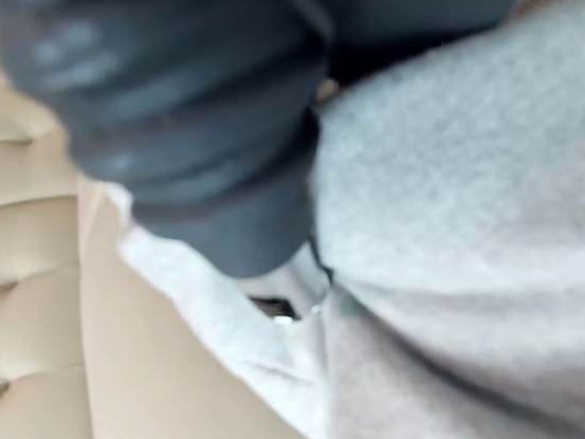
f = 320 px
Looking at this photo, what's the depth of pixel <438, 159>? Measure in centimeters. Answer in a sentence.
Answer: The distance between the lens and pixel <438, 159> is 7.8cm.
Let me know the depth of pixel <328, 52>. Measure in centimeters. Answer in a sentence.
Answer: Measured from the camera, pixel <328, 52> is 7.3cm away.
Which is closer to where the photo was taken from, pixel <190, 126> or pixel <349, 267>? Answer in a sentence.
Answer: Of pixel <190, 126> and pixel <349, 267>, the camera is closer to pixel <190, 126>.
Can you measure pixel <438, 159> to pixel <328, 52>? Measure in centimeters. Answer in a sentence.
Answer: As the crow flies, pixel <438, 159> to pixel <328, 52> is 3.6cm.
How far away does pixel <516, 158> sit from the point where this was shot? Measure in centimeters. Answer in a sentence.
Answer: The camera sees pixel <516, 158> at a depth of 7.3cm.
From this vantage point, how far off is pixel <277, 51>? Measure in centimeters. Answer in a sentence.
Answer: Pixel <277, 51> has a depth from the camera of 6.5cm.
I'd like the distance from the camera to pixel <565, 278>. Measure in centimeters. Answer in a sentence.
Answer: By my estimate, pixel <565, 278> is 6.9cm from the camera.
